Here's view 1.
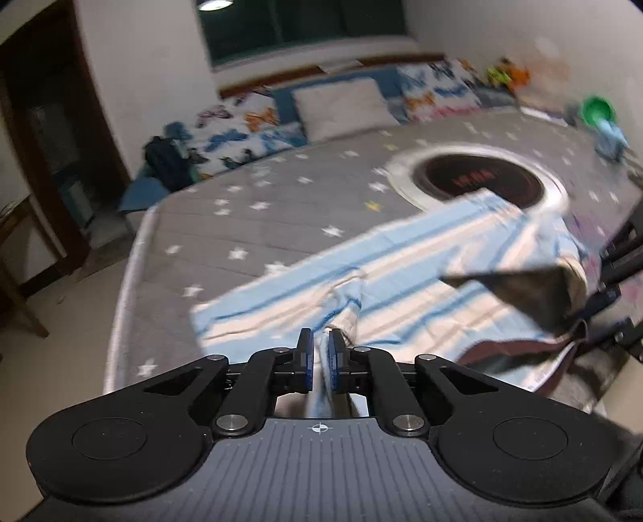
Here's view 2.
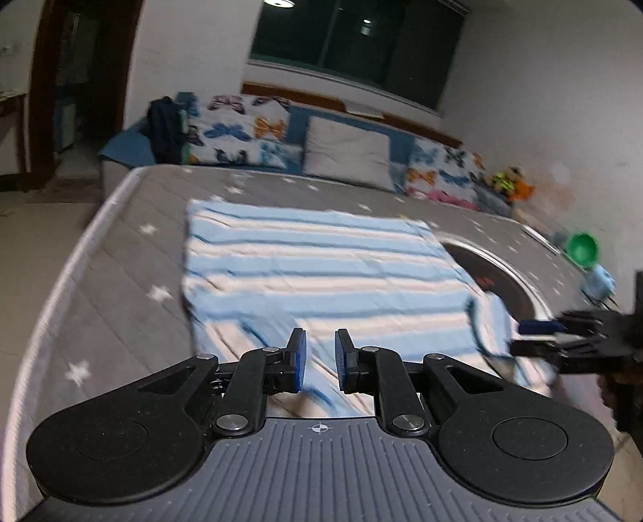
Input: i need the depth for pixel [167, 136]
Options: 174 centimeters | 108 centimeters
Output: 108 centimeters
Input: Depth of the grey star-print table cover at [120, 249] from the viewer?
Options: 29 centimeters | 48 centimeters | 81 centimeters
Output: 29 centimeters
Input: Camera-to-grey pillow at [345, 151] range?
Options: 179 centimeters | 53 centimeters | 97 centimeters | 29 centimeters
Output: 179 centimeters
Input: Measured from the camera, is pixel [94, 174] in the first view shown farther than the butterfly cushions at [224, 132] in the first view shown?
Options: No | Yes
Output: Yes
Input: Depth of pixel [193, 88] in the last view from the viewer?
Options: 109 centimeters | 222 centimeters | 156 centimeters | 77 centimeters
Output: 156 centimeters
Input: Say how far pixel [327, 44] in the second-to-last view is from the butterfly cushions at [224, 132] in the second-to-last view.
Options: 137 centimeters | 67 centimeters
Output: 137 centimeters
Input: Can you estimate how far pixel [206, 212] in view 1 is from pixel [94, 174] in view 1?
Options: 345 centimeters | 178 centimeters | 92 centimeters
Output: 345 centimeters
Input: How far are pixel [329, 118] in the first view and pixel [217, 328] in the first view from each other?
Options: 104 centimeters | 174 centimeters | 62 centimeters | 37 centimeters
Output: 174 centimeters
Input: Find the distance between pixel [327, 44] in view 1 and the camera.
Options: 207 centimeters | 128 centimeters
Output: 207 centimeters
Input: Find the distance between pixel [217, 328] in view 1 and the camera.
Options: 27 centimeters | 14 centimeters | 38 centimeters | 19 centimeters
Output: 27 centimeters
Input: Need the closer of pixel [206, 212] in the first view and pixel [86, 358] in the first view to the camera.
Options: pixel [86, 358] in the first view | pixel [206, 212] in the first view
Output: pixel [206, 212] in the first view
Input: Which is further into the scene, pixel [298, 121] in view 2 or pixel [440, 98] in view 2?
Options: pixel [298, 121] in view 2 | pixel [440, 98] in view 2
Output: pixel [440, 98] in view 2
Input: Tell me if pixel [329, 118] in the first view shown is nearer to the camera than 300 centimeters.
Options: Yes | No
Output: Yes
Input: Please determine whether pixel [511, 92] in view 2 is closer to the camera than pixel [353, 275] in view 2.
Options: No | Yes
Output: No
